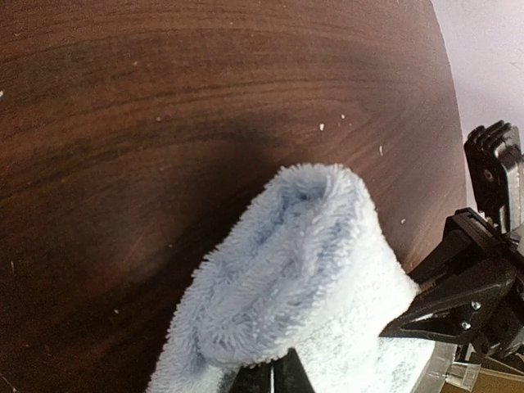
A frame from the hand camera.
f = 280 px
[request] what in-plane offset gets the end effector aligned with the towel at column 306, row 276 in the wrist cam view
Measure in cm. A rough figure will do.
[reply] right by 1 centimetre; up by 4 centimetres
